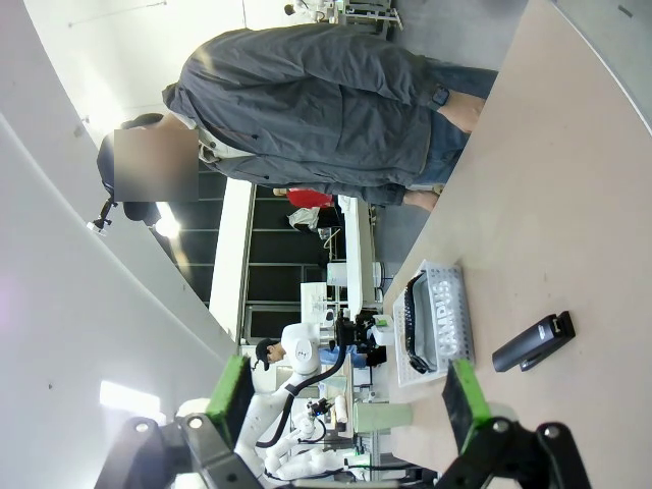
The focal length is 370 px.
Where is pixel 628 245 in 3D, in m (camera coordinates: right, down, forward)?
(0.279, -0.007, 0.257)

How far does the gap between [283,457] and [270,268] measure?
358.5 cm

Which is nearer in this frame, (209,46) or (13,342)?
(209,46)

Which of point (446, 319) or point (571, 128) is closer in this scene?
point (571, 128)

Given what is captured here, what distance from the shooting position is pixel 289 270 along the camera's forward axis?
5680mm

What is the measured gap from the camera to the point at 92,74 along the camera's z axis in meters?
2.973

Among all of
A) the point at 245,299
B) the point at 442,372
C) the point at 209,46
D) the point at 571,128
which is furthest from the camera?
the point at 245,299

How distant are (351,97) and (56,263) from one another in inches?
75.34

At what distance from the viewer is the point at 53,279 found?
167.1cm

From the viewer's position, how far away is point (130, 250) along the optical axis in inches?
102.37

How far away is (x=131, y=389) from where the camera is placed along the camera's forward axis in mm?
2426

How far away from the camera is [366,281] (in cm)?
220.4

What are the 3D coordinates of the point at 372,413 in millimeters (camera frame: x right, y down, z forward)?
(130, 449, 955)

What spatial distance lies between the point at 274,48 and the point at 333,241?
5.191 m

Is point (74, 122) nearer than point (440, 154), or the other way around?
point (440, 154)

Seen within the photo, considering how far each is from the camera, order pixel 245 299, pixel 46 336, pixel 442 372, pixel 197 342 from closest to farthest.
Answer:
pixel 442 372 < pixel 46 336 < pixel 197 342 < pixel 245 299

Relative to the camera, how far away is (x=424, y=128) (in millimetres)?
769

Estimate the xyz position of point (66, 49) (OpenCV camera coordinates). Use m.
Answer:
(-2.448, -1.917, 2.449)

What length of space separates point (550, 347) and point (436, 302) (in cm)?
28.0

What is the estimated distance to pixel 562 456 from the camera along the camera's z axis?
0.075 meters

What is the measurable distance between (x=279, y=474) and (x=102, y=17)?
4143mm

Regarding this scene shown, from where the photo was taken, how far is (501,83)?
0.478m

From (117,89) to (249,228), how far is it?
114.06 inches
